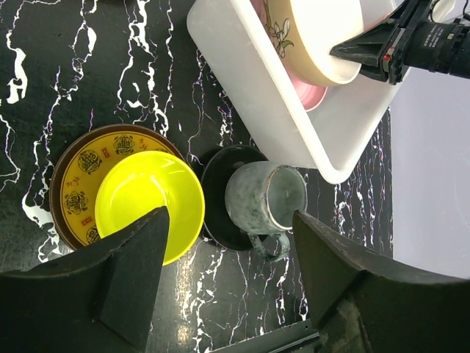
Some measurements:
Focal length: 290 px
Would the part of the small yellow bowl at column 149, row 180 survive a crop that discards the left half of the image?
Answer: No.
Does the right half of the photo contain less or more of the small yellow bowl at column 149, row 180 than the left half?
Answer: Less.
